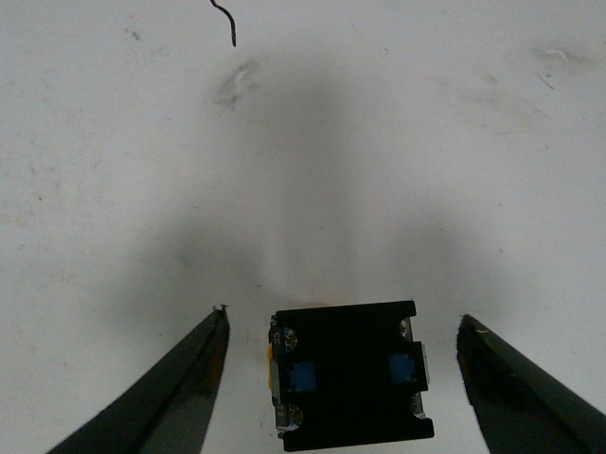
What's the camera's distance to the surface at (59, 253)? Tell me briefly.
About 160 mm.
Range to the surface at (401, 61)? Tell me briefly.
Roughly 196 mm from the viewpoint.
the surface at (112, 419) further from lens than the surface at (418, 224)
no
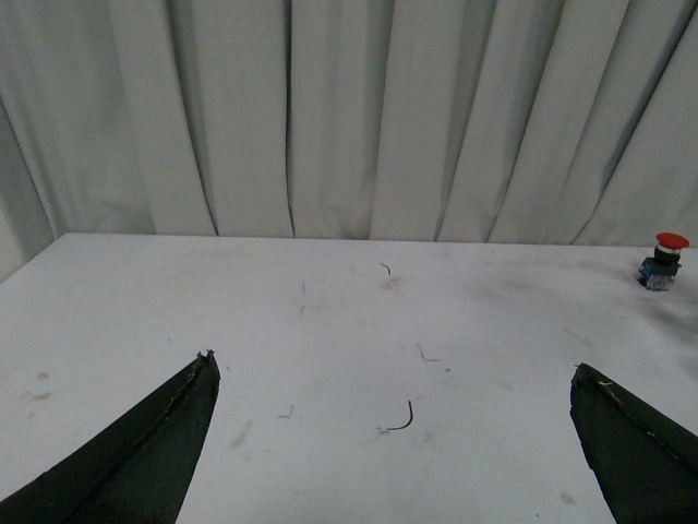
What's the camera's distance to the surface at (651, 289)? Tell me briefly.
About 608 mm.
Range to the surface at (518, 365)? Tell me briefly.
Roughly 471 mm from the viewpoint.
the surface at (190, 472) further from lens than the surface at (164, 301)
no
